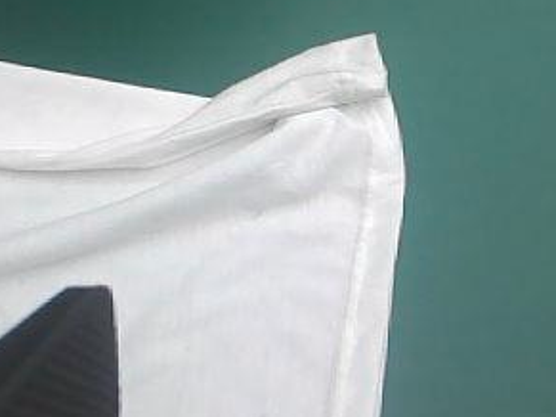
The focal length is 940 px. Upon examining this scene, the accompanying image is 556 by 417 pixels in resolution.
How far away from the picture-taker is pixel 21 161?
0.468 metres

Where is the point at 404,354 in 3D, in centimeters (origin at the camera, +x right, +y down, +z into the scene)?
(5.6, 6.5, 42.5)

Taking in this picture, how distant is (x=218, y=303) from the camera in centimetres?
43.9

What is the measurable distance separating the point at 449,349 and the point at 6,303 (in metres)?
0.200

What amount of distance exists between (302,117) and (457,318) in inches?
4.88

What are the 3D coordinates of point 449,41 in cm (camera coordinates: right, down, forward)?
(9.0, -8.7, 48.4)

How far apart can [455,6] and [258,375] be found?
0.713 feet

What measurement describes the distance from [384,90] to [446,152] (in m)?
0.045

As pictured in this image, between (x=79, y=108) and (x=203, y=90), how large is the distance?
0.062 m

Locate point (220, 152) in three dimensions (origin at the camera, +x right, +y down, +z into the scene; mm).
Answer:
(-28, -28, 465)

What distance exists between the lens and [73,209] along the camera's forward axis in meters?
0.459

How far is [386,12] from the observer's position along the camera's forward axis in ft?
1.615

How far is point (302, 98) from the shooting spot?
0.472 m

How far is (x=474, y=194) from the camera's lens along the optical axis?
45.1cm

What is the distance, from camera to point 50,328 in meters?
0.108

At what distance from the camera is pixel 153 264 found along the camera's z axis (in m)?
0.447

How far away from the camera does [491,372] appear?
42.0 centimetres

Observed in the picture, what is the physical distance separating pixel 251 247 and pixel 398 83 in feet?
0.373
